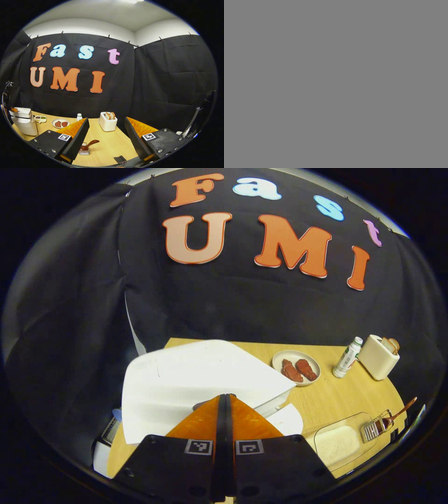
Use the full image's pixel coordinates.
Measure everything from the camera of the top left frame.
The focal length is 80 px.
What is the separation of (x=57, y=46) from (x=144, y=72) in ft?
4.409

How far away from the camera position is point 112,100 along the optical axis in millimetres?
1049

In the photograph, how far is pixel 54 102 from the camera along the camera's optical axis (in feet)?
2.306

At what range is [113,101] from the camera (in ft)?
3.446

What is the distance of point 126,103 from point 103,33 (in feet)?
5.237

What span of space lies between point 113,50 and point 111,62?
24.0 centimetres

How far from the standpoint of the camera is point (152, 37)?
3.705 ft

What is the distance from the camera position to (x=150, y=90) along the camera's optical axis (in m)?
0.896

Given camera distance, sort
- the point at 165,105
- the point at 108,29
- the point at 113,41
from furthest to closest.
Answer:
the point at 108,29 → the point at 113,41 → the point at 165,105

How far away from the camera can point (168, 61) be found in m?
0.734

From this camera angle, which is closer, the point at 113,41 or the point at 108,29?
the point at 113,41

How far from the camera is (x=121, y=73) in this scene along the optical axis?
1.113m

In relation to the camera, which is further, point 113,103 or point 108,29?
point 108,29

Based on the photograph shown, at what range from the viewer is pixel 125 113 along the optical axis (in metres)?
1.089

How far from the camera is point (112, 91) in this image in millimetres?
1051

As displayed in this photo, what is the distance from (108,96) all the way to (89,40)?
988 millimetres

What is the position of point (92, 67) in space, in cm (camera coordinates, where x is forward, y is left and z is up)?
(91.6, 25.1, 24.8)

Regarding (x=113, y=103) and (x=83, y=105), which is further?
(x=113, y=103)

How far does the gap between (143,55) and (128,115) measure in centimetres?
117.3

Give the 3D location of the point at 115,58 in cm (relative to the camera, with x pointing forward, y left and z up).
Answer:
(108.1, -4.9, 44.6)

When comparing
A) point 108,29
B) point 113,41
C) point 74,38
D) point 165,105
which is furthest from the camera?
point 108,29

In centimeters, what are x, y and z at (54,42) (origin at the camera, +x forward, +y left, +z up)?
(64.7, 81.2, 69.1)

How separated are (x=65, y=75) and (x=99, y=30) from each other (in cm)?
127.8
